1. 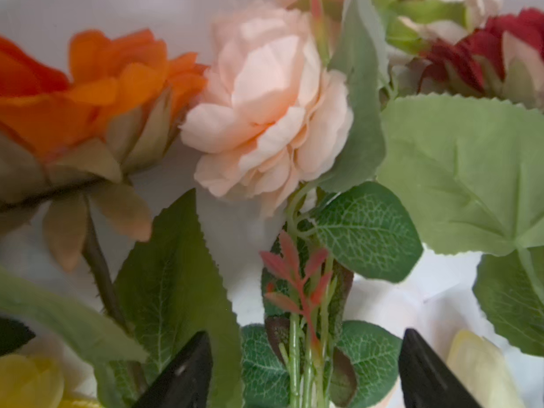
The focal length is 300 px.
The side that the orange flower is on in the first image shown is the left.
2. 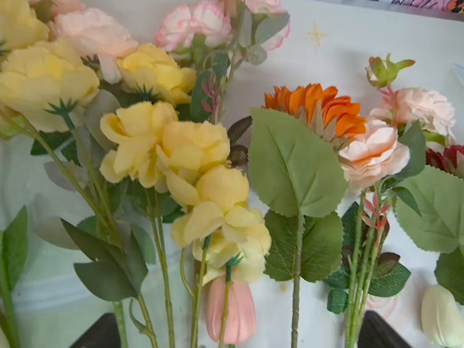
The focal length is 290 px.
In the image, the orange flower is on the right.
